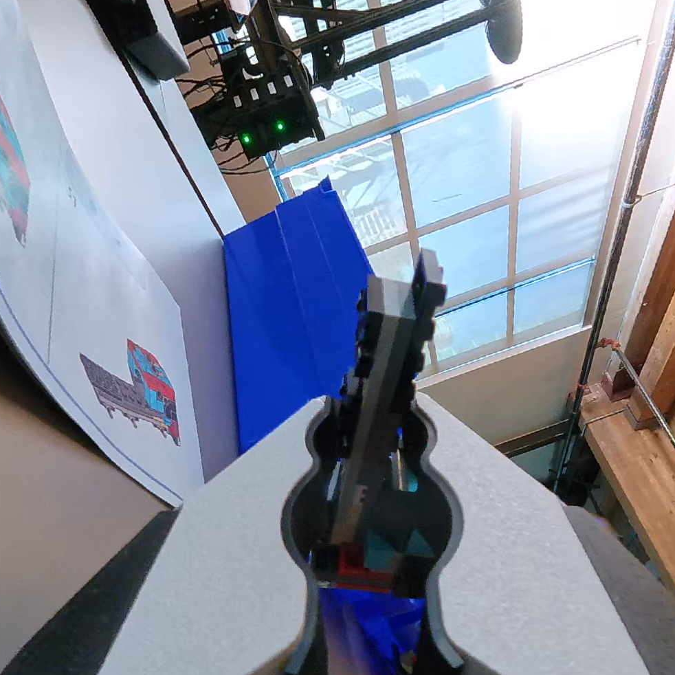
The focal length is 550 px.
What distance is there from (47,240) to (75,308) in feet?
0.064

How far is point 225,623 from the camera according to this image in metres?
0.069

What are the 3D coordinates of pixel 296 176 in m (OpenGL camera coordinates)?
(-0.207, 0.808, -3.257)

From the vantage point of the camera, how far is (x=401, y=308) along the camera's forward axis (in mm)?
112

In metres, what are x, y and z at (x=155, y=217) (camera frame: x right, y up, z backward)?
(-0.097, 0.059, -0.326)

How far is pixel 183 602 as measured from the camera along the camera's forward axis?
2.87 inches

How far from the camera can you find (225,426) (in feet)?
0.961

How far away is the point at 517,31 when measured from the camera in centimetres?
252.2

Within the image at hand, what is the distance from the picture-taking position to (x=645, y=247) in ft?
13.843

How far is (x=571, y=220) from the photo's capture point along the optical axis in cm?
399.0

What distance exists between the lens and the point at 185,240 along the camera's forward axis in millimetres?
375

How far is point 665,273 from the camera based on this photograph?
166.30 inches

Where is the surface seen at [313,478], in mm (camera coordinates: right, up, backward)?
(-4, -26, -99)
